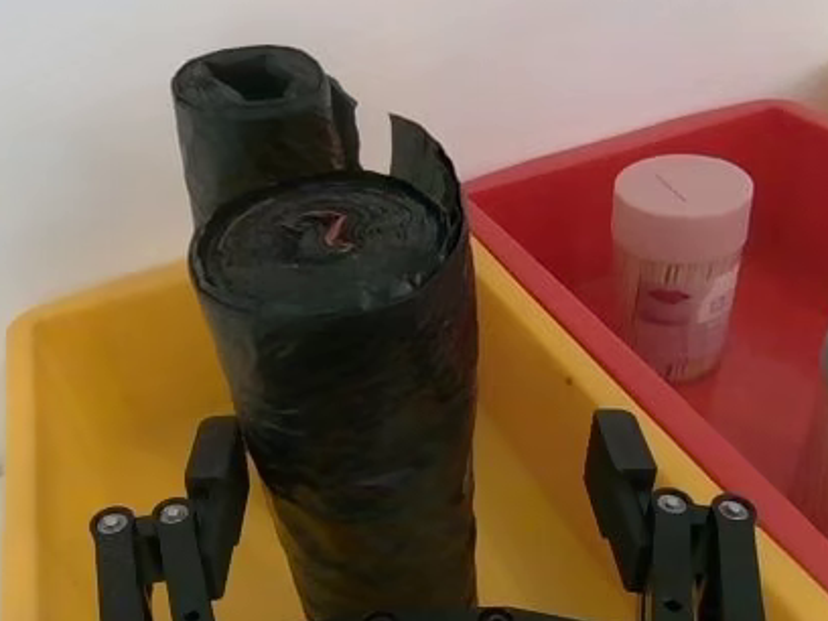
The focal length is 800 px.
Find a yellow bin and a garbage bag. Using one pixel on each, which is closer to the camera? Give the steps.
Yellow bin: pixel (53, 555), depth ≈ 23.5 cm
Garbage bag: pixel (337, 410), depth ≈ 13.2 cm
Depths: 13.2 < 23.5
Closer: garbage bag
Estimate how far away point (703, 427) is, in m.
0.224
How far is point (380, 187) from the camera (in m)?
0.147
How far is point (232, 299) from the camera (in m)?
0.127
